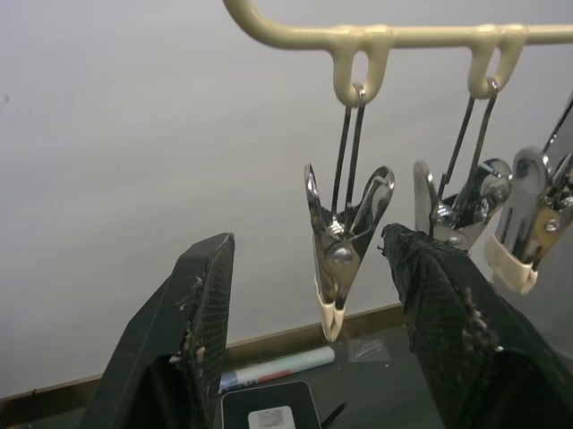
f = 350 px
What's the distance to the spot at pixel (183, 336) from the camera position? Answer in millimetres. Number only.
61
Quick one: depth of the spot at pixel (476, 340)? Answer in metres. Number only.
0.062
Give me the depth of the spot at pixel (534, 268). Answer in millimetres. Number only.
207
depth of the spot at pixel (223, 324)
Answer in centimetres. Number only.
8.5
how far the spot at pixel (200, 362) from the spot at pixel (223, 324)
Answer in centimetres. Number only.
1.9
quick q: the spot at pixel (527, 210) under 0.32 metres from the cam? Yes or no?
Yes
